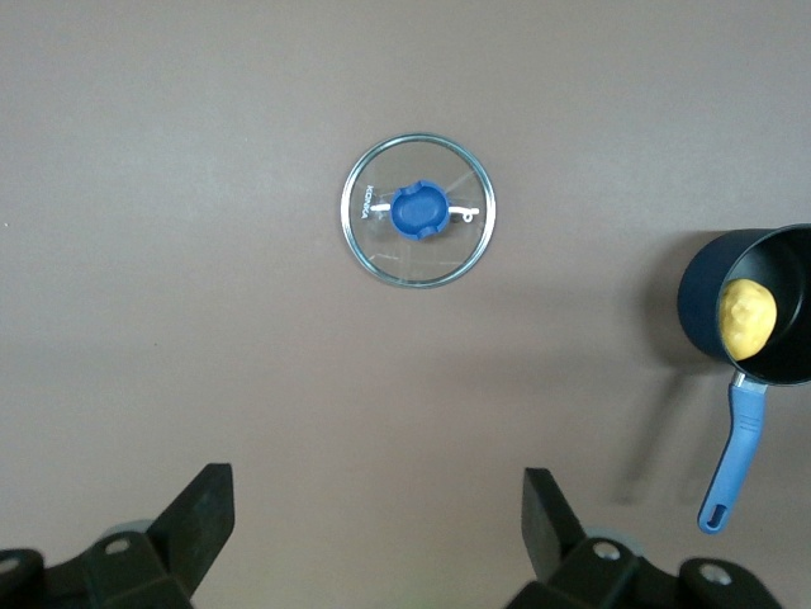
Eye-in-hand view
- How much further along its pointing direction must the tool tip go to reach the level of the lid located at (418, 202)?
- The forward distance from the fingertips along the gripper's pointing direction to the lid located at (418, 202) is 35.6 cm.
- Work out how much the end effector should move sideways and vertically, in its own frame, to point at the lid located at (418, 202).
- To line the gripper up with the lid located at (418, 202) in its own frame, it should move 1.9 cm to the right and 14.2 cm up.
